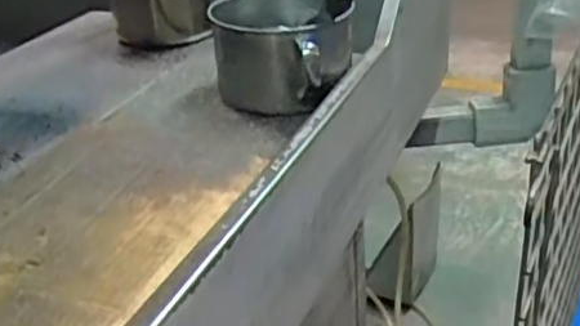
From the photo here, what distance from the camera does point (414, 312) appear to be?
164.1cm

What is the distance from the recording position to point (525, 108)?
1194 millimetres

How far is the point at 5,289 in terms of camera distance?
0.441m

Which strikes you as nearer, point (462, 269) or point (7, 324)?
point (7, 324)

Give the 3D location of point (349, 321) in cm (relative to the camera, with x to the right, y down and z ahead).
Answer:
(9.0, 24.0, 113.1)

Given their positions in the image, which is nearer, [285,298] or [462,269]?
[285,298]

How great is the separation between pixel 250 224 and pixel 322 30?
231 mm

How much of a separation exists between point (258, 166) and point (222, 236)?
118 mm

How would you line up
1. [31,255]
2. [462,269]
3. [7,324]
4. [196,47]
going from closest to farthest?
1. [7,324]
2. [31,255]
3. [196,47]
4. [462,269]

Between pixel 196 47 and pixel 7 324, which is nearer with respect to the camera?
pixel 7 324

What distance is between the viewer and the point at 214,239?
1.504ft

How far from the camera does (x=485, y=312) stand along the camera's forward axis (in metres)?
1.726

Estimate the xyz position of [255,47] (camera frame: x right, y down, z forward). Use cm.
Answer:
(-3.0, -10.2, 64.9)

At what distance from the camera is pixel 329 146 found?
2.038 ft

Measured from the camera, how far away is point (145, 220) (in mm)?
498

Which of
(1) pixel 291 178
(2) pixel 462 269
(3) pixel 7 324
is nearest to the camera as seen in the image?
(3) pixel 7 324

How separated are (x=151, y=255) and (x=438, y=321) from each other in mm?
1287

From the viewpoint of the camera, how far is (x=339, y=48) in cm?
68.7

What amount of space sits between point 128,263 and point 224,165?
0.125 metres

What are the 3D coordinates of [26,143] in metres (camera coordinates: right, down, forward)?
(-0.241, -0.018, 0.673)

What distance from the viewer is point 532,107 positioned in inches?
47.09

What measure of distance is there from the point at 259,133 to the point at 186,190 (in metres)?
0.137

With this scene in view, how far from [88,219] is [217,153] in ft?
0.387
